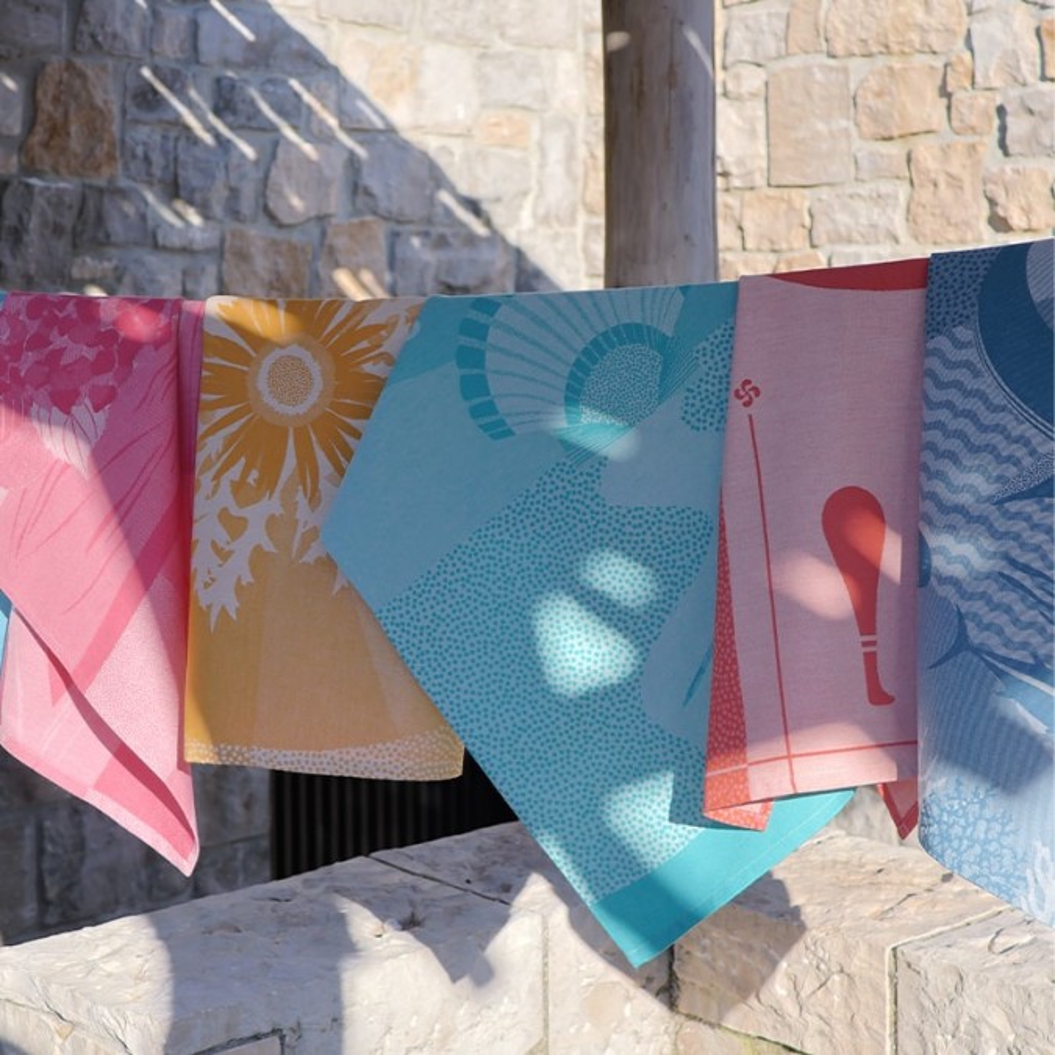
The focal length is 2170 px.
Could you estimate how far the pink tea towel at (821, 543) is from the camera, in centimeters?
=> around 160.1cm
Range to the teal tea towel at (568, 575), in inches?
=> around 66.7in
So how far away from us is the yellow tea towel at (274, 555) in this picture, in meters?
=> around 1.765m
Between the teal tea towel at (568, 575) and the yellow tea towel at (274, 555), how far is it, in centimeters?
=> around 24.8cm
